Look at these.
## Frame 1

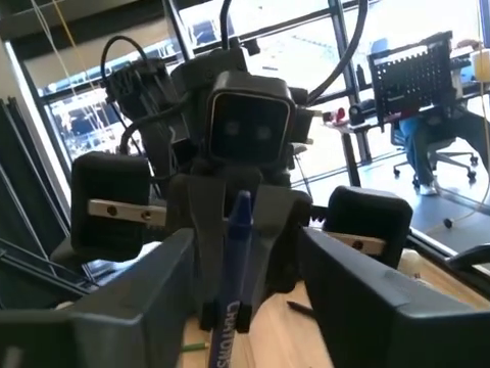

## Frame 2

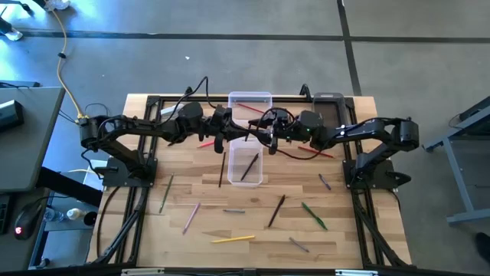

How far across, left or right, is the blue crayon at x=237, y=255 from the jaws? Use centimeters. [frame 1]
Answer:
left 0.4
